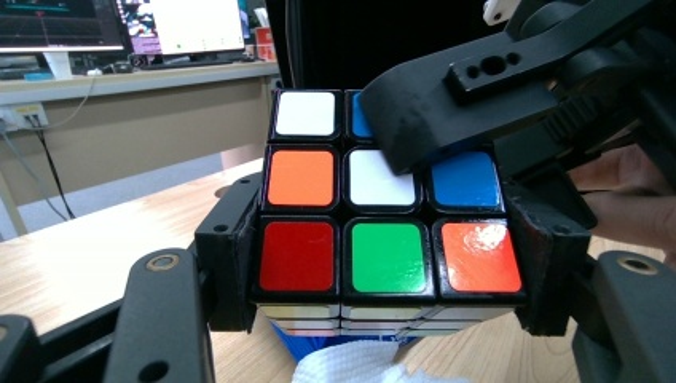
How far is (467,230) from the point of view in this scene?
0.080 metres

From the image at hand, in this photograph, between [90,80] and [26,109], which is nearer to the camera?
[26,109]

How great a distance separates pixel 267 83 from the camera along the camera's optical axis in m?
1.867

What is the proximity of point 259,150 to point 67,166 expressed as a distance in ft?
2.914

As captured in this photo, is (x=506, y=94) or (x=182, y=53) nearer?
(x=506, y=94)

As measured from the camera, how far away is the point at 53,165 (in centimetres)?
123.3

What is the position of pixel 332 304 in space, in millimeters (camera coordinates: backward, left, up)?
(-75, 1, -24)

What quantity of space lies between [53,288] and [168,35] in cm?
186.4

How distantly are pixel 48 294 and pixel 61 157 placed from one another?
1.269 metres

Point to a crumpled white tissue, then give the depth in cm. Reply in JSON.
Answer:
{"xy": [351, 367], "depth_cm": 18.1}

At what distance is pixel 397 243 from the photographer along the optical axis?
0.079 meters

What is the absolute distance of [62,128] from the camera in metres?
1.244

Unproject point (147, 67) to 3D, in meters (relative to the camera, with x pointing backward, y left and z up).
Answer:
(-1.714, 0.947, 0.616)

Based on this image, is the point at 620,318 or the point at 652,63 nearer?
the point at 620,318

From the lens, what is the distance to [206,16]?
188.3 cm

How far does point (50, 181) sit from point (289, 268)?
157.2cm

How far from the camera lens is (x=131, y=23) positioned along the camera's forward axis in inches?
66.22

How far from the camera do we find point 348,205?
0.274 feet

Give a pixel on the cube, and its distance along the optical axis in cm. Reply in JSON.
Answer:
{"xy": [386, 216], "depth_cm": 8.3}
